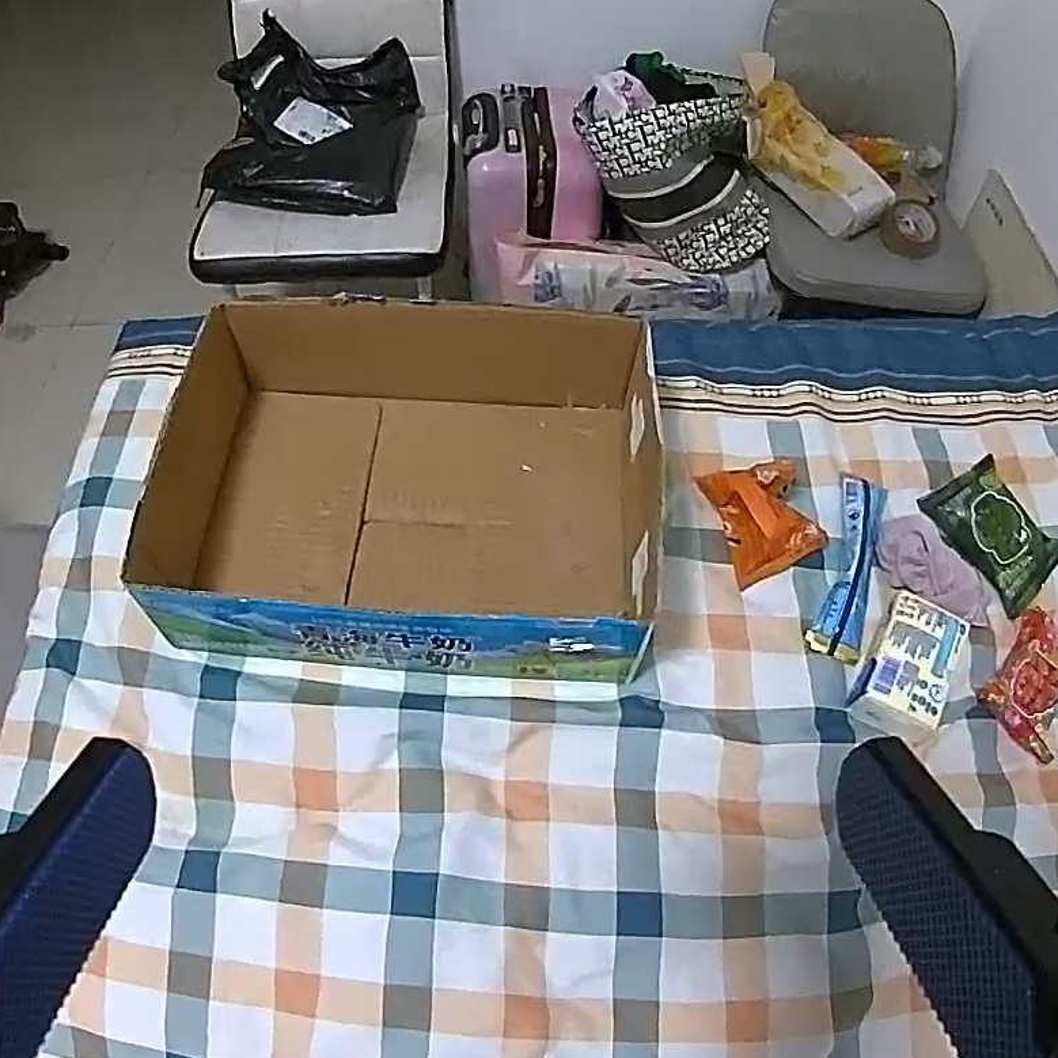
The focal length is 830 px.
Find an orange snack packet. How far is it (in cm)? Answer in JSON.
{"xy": [766, 533], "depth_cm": 60.3}
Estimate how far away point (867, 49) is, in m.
1.242
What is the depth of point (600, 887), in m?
0.488
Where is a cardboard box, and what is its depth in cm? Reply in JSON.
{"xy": [374, 484], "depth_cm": 65.8}
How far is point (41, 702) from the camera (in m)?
0.559
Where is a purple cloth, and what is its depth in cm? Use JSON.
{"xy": [917, 557], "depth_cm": 61.2}
